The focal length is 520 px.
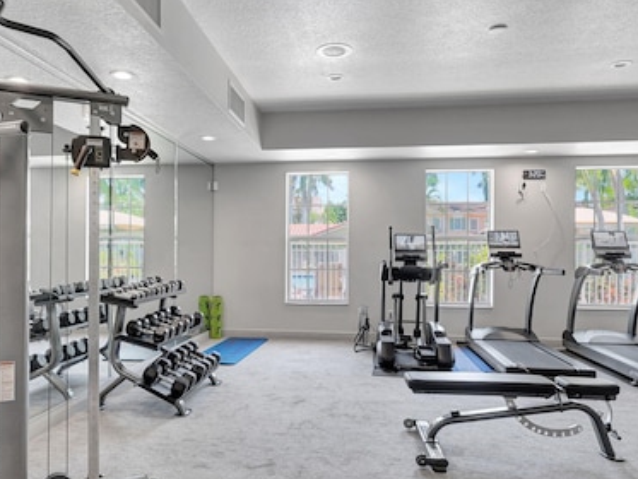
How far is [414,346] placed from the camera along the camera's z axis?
587 centimetres

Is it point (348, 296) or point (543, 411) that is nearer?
point (543, 411)

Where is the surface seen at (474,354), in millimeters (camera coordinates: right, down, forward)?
(1816, 1372, 6188)

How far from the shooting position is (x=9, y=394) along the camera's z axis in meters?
2.16

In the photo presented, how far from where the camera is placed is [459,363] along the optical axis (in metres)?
5.67

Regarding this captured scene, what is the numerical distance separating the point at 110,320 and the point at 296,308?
144 inches

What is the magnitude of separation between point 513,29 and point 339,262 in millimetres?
3952

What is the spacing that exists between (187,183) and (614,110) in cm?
538

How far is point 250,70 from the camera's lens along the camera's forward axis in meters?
5.14

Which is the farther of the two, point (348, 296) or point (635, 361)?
point (348, 296)

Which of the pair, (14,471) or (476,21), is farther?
(476,21)

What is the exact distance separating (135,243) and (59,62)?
3.01 metres

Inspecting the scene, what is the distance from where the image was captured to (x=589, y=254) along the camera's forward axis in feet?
23.5

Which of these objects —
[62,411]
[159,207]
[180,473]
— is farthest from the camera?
[159,207]

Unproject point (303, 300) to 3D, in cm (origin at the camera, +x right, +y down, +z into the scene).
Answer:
(-24, 89, 744)

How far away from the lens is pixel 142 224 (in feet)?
21.1

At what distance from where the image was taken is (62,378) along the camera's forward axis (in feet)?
13.3

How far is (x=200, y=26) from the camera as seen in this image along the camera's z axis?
406 centimetres

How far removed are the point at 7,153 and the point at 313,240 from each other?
544 centimetres

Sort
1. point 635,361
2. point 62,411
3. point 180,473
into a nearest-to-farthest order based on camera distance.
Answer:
point 180,473, point 62,411, point 635,361

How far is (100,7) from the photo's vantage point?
279 centimetres

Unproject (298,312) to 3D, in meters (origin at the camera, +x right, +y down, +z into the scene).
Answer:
(-0.31, 1.05, 7.40)

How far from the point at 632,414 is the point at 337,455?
2.43 metres
